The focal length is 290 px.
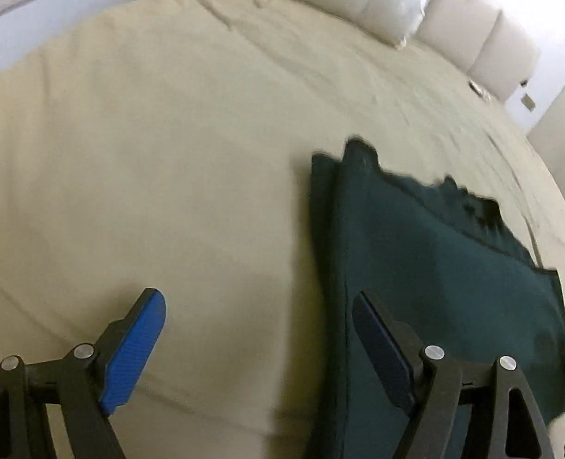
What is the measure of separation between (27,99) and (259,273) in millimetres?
269

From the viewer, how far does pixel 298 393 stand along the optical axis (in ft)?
0.453

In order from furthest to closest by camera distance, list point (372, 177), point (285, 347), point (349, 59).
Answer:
point (349, 59) → point (372, 177) → point (285, 347)

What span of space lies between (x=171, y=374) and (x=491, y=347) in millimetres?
244

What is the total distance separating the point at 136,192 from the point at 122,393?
138 mm

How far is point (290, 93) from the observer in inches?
12.08

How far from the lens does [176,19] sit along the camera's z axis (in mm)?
349

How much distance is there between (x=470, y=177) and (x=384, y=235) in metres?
0.306

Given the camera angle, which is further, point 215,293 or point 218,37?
point 218,37

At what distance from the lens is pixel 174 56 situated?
0.276 metres

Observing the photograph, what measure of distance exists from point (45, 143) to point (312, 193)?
213 millimetres

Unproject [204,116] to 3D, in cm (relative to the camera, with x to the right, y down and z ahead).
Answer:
(-6.7, -9.8, 23.1)

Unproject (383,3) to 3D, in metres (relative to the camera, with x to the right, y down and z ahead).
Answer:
(0.343, -0.717, 0.673)

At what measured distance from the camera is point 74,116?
0.181 meters

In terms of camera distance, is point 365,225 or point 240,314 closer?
point 240,314

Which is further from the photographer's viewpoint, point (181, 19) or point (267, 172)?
point (181, 19)

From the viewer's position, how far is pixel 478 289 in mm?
218

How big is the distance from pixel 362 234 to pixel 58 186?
21.4cm

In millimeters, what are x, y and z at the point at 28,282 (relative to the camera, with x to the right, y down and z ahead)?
(-140, 31, 112)

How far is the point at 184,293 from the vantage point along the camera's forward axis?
147 millimetres

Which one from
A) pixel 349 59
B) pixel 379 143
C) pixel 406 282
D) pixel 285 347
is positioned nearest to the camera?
pixel 285 347

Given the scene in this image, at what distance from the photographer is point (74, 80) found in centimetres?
20.3

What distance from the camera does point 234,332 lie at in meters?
0.146
